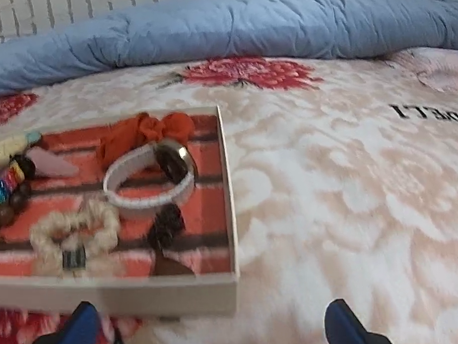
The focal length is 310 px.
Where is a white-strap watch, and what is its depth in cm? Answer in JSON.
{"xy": [168, 153], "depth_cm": 24.1}
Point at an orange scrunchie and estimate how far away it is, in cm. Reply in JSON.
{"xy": [126, 135], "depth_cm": 27.2}
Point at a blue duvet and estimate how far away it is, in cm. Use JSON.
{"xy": [353, 21], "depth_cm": 56.7}
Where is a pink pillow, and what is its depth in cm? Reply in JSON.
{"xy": [442, 69], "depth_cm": 50.3}
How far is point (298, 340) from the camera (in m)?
0.148
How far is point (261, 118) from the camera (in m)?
0.339
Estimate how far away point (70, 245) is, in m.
0.196
